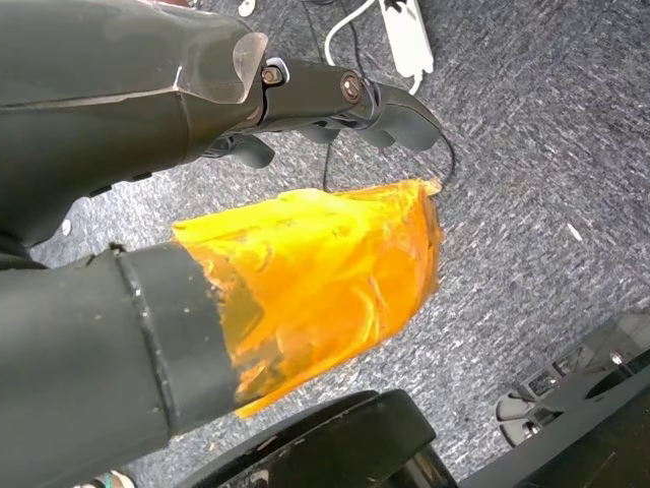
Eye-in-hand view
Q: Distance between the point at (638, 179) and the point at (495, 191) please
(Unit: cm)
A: ~15.1 centimeters
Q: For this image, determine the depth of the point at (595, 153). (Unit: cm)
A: It's roughly 49.6 centimeters from the lens.
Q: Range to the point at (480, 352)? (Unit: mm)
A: Approximately 560 millimeters.
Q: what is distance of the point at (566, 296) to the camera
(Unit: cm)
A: Its depth is about 50.4 centimeters.
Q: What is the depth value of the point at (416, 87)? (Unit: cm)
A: The depth is 63.3 centimeters.
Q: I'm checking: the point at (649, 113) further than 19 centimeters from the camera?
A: yes
